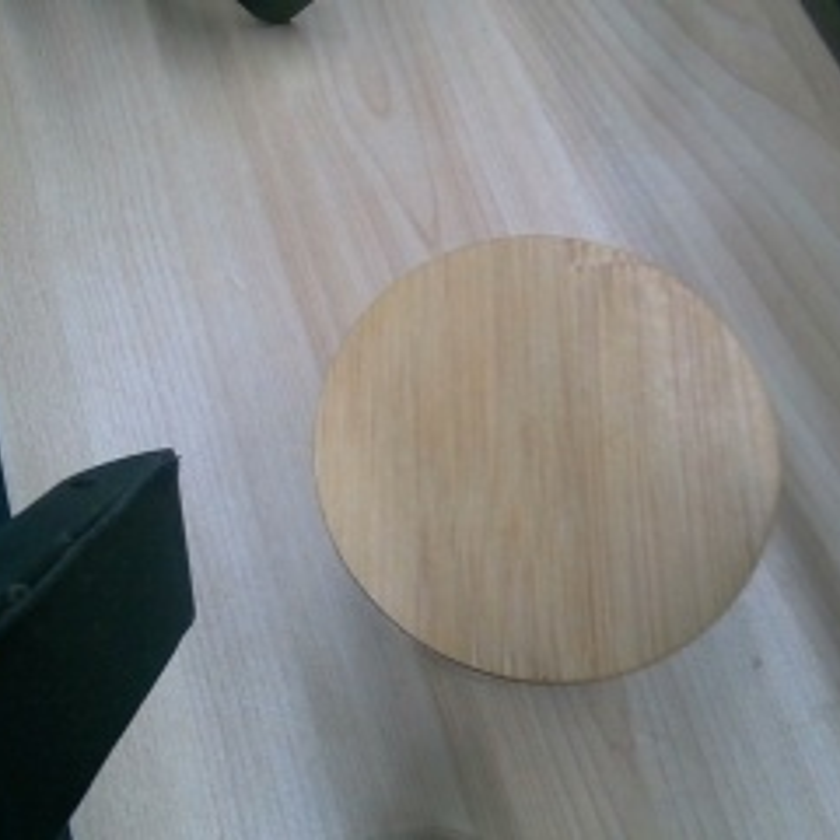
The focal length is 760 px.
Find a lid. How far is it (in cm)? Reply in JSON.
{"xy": [544, 460], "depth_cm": 10.9}
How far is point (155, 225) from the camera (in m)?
0.22
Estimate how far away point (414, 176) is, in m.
0.23
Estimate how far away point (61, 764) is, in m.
0.06
